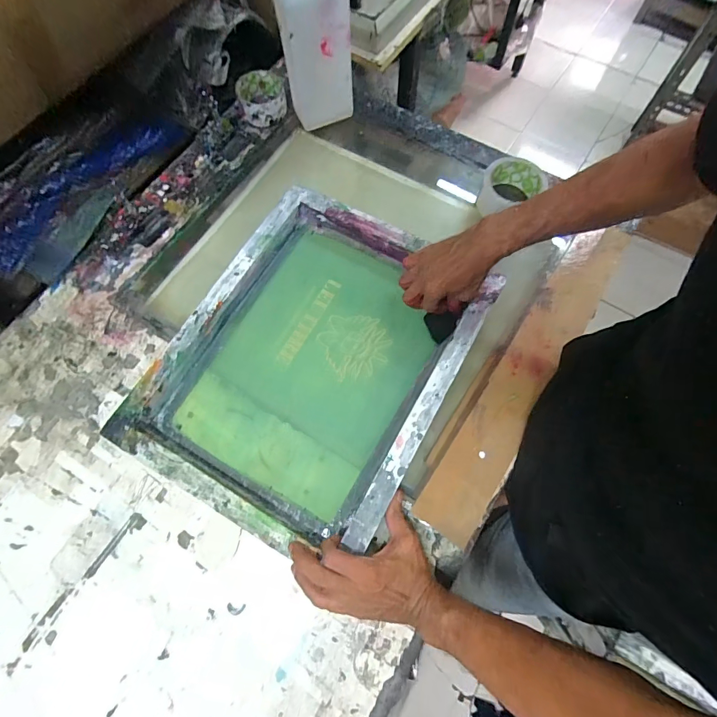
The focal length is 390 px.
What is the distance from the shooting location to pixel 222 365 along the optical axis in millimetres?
556

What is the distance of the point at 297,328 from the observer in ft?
1.878

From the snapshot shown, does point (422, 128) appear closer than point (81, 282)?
No

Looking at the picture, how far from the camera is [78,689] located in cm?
43.0

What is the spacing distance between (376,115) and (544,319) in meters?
0.460

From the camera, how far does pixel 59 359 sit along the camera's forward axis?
0.555 metres

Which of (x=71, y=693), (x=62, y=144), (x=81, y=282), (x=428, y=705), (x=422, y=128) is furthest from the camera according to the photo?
(x=428, y=705)

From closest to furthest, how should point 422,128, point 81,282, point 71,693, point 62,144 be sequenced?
point 71,693 < point 81,282 < point 422,128 < point 62,144

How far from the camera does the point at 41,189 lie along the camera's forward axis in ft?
2.500

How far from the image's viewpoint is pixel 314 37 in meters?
0.560

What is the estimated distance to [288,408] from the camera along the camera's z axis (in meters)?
0.531

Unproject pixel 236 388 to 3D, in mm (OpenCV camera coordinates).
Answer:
(-170, 42, 543)

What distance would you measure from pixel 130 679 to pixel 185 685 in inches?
2.45

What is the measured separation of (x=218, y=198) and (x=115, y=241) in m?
0.175

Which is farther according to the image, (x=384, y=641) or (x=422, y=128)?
(x=422, y=128)

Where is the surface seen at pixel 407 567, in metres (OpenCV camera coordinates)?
(0.054, 0.227, 0.424)

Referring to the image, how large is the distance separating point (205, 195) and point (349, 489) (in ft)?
1.715

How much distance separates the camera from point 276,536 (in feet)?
1.469

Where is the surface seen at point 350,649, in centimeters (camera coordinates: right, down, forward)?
(-0.9, 33.0, 44.1)

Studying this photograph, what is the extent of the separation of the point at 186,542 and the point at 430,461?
1.058 ft

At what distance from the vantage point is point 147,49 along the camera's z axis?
2.413 ft

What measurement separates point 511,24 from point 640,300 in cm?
155.1
